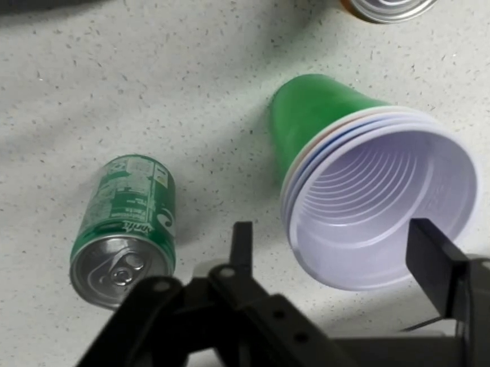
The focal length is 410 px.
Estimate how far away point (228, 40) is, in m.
0.270
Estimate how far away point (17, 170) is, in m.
0.298
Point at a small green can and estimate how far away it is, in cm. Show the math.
Position in the image: (123, 248)
Opposite edges: (83, 217), (174, 249)
Apparent span = sqrt((174 - 83)^2 + (249 - 217)^2) = 96 px
Actual span: about 5.7 cm
Depth = focal length * actual span / apparent span = 410 * 5.7 / 96 = 24.3 cm
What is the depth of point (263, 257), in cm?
37.7
